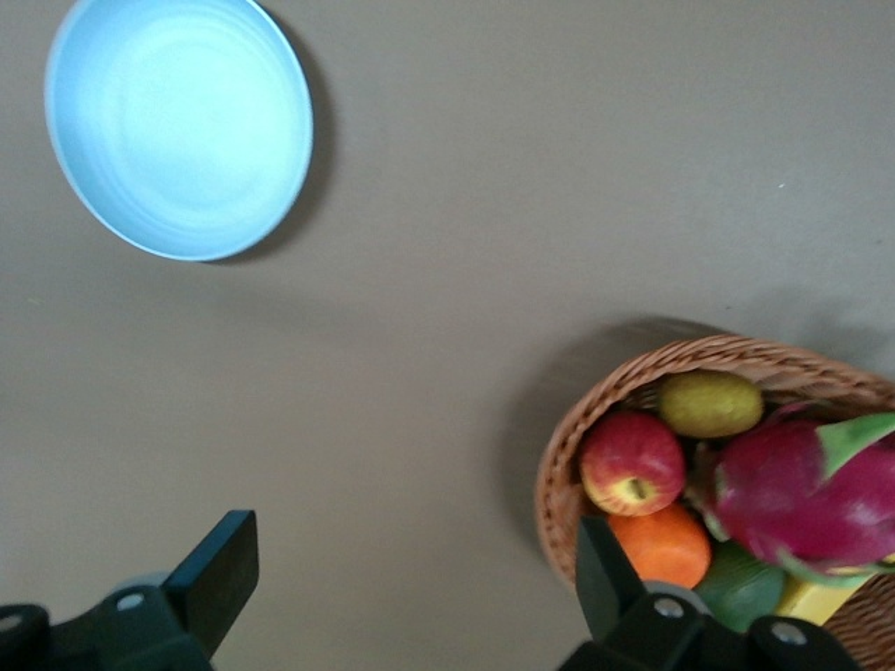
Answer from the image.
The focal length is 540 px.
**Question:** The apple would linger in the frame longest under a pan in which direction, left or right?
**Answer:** right

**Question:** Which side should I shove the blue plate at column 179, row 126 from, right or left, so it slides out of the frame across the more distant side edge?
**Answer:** left

